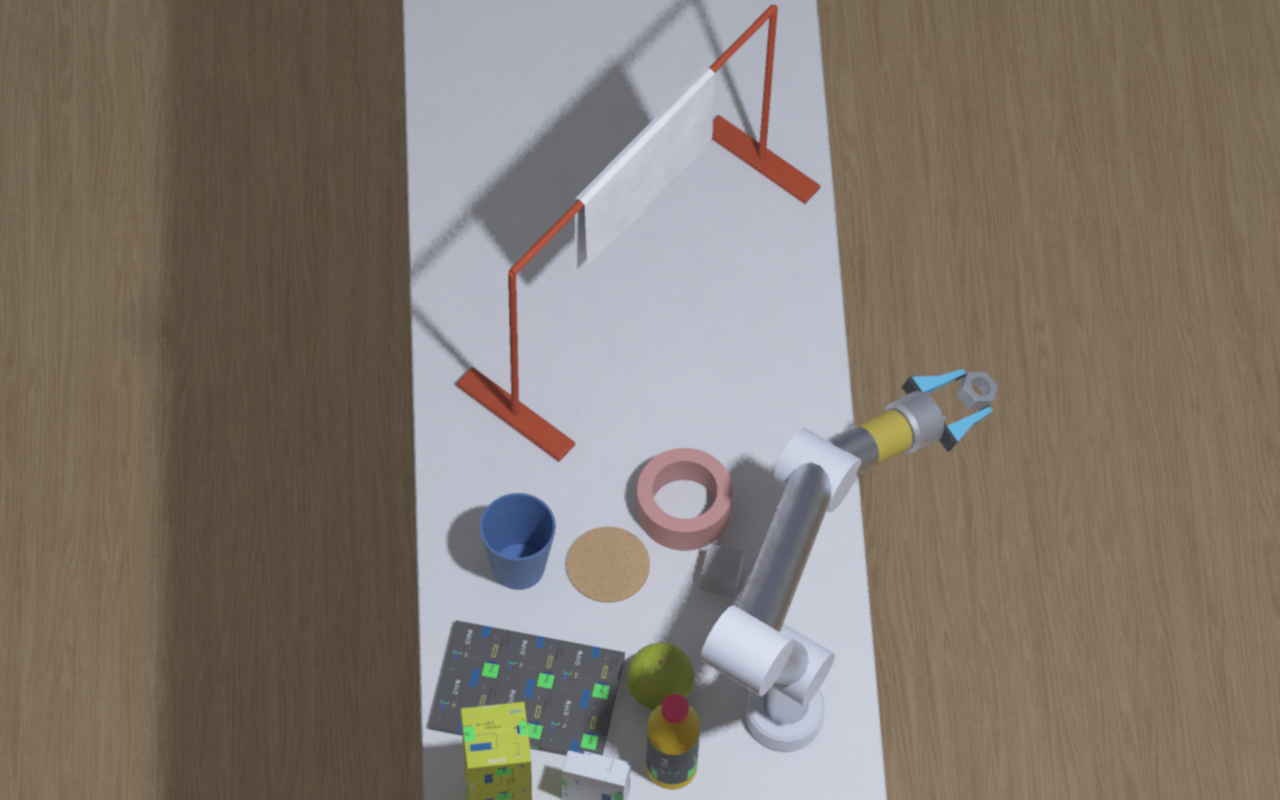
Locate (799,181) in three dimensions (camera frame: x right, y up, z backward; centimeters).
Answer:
(19.6, 26.8, -481.6)

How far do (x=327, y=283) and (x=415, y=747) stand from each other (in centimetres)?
76.8

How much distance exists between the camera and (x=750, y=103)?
192.30 inches

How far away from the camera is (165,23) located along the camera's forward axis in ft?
19.92

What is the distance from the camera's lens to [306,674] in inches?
218.00

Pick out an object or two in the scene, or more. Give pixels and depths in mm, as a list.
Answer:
- cup (518, 538): 4566 mm

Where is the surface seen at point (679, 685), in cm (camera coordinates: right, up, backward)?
(4.5, -32.2, -443.0)

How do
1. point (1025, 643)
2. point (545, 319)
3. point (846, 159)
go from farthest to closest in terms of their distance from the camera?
point (846, 159) > point (1025, 643) > point (545, 319)

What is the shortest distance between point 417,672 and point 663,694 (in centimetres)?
116.6

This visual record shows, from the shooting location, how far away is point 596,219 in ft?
14.65

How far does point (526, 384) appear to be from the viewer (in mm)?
4684

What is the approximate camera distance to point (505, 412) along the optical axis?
183.14 inches

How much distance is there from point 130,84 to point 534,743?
191.4 cm

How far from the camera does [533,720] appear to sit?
14.635ft

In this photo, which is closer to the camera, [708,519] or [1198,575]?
[708,519]

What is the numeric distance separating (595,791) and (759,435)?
518mm

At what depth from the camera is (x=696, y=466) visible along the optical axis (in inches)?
180.68

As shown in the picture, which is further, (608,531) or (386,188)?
(386,188)
